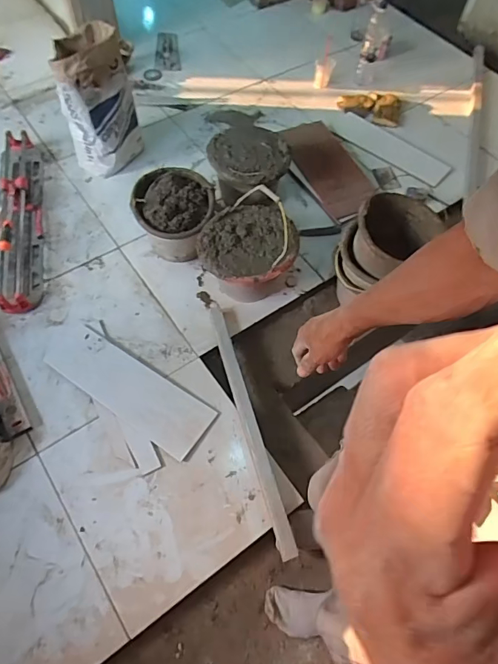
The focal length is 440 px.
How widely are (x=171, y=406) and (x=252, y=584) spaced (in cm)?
50.2

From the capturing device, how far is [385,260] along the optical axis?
115.5 centimetres

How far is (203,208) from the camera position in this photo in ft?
4.647

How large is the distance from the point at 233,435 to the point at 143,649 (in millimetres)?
531

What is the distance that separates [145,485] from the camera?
1153 millimetres

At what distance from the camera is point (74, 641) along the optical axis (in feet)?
3.214

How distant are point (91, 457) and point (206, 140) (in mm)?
1358

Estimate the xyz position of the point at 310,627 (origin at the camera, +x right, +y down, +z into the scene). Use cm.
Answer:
(14.6, 70.0, 104.7)

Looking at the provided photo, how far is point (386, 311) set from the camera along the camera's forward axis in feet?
1.683

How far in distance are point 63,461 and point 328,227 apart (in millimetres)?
1167

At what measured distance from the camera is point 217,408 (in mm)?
1269

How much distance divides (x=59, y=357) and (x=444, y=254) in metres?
1.176

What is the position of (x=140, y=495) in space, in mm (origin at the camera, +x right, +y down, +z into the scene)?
(-282, 424, 1143)

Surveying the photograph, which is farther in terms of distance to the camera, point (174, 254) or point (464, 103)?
point (464, 103)

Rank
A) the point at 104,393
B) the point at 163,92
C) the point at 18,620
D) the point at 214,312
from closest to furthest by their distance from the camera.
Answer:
the point at 18,620 < the point at 104,393 < the point at 214,312 < the point at 163,92

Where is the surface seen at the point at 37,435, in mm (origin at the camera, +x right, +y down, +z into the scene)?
(-578, 284, 1206)

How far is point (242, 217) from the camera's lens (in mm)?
1367

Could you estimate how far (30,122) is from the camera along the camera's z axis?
1.894 m

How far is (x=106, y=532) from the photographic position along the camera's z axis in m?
1.093

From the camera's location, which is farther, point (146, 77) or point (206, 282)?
point (146, 77)

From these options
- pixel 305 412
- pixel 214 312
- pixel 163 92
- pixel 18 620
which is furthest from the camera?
pixel 163 92

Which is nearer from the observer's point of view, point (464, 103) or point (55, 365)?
point (55, 365)

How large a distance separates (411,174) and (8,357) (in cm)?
160.2
